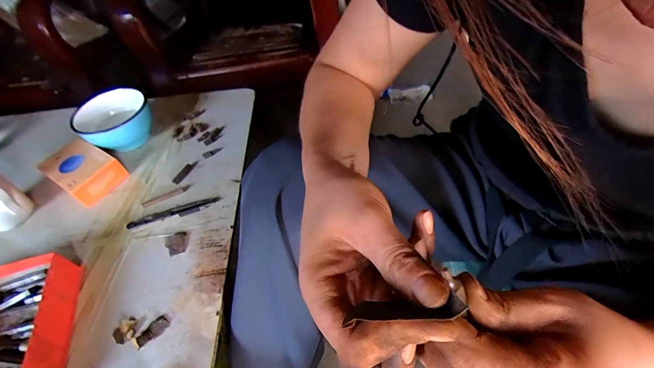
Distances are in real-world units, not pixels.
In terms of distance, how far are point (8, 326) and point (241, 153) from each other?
0.41m

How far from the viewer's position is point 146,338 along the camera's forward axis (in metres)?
0.41

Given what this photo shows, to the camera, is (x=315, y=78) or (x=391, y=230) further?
(x=315, y=78)

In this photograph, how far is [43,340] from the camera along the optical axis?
0.39 metres

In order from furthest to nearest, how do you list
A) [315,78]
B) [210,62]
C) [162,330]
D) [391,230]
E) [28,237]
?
[210,62] > [28,237] > [162,330] > [315,78] > [391,230]

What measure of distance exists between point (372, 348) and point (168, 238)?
0.46 metres

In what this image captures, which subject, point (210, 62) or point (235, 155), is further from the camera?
point (210, 62)

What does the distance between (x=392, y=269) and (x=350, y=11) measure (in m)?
0.28

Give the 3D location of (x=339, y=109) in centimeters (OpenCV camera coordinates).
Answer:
(1.2, -7.0, 29.9)

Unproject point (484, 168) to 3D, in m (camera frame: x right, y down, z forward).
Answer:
(0.213, -0.021, 0.427)

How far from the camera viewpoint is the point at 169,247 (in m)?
0.49

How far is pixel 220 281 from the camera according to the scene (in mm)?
452

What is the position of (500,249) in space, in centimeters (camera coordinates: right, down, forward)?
(24.3, 9.2, 44.3)

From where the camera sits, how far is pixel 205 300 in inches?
17.10

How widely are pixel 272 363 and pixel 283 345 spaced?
0.133ft

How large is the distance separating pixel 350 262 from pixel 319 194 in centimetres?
4.7

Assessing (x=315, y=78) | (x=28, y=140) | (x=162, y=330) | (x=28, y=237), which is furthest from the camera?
(x=28, y=140)

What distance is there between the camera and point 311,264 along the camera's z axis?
17.3 centimetres

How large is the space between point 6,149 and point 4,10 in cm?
176.2

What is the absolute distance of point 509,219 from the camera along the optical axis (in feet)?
1.36

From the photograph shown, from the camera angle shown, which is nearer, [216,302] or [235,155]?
[216,302]

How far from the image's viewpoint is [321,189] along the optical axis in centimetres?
19.7

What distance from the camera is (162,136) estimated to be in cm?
66.6
